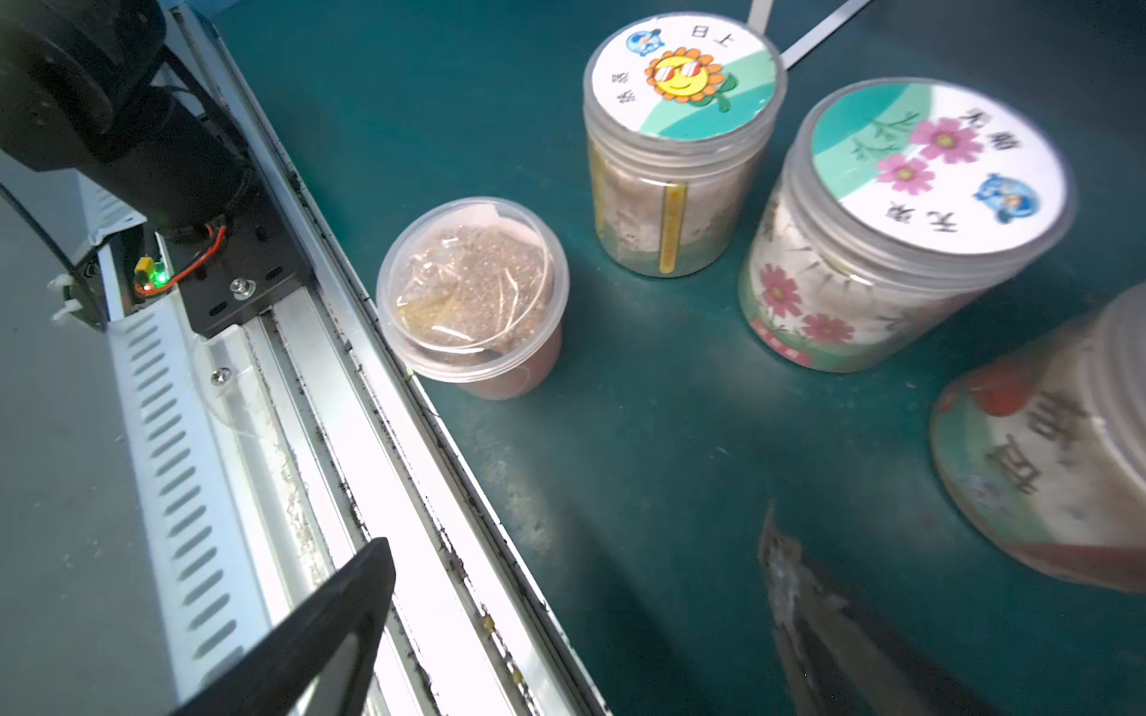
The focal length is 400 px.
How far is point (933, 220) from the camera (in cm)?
13.8
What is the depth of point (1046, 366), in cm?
13.1
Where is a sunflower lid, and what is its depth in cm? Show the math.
Location: (682, 80)
Opposite edges: (590, 68), (776, 84)
Size in the image = sqrt((776 - 590)^2 + (84 - 68)^2) = 187 px
Real size: about 8.1 cm
Depth = focal length * real size / size in the image = 400 * 8.1 / 187 = 17.3 cm
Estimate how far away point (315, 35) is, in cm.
38.5
